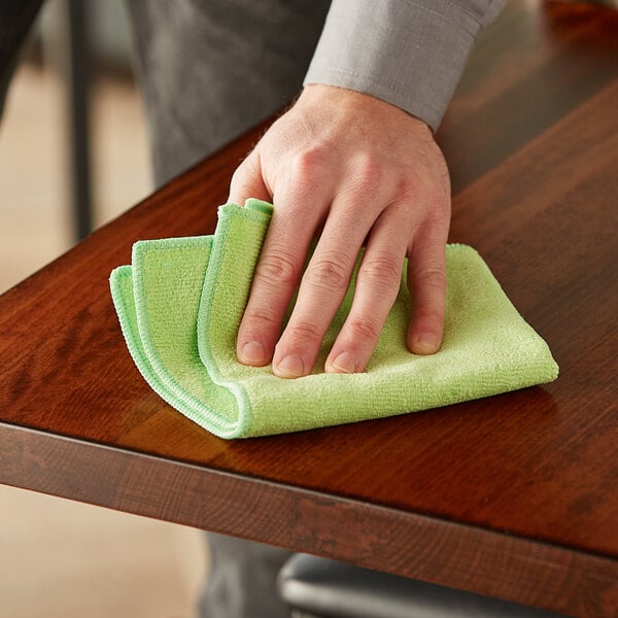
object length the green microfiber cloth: 200 millimetres
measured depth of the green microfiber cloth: 718 millimetres
